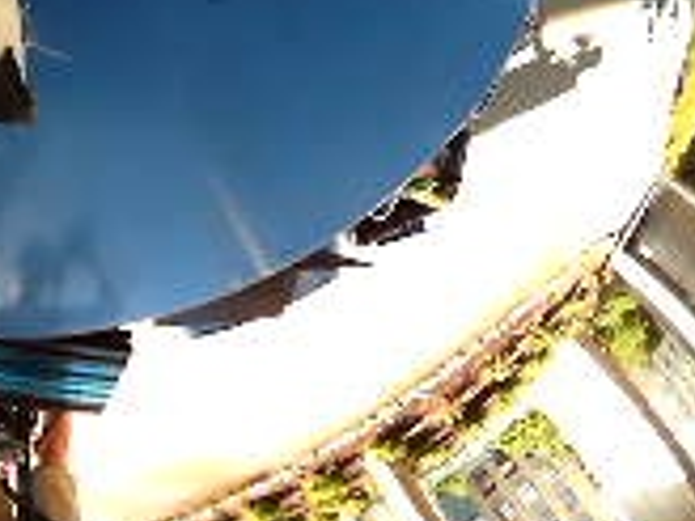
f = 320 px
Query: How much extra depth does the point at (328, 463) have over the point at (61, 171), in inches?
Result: 167.6
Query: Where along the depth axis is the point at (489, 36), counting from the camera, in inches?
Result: 12.3
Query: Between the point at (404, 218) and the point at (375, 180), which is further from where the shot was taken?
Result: point at (404, 218)
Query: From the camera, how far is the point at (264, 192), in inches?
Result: 11.1
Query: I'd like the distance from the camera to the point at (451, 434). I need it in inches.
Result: 199.6
